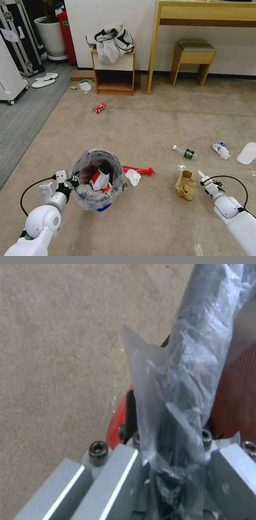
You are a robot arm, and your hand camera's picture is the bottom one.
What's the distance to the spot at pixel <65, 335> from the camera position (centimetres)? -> approximately 46.3 centimetres
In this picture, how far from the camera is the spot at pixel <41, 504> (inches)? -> approximately 2.8 inches
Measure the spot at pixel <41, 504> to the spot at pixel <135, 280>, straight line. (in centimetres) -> approximately 59.3 centimetres
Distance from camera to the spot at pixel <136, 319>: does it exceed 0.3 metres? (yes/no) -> yes
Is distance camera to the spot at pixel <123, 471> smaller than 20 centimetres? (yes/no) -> yes
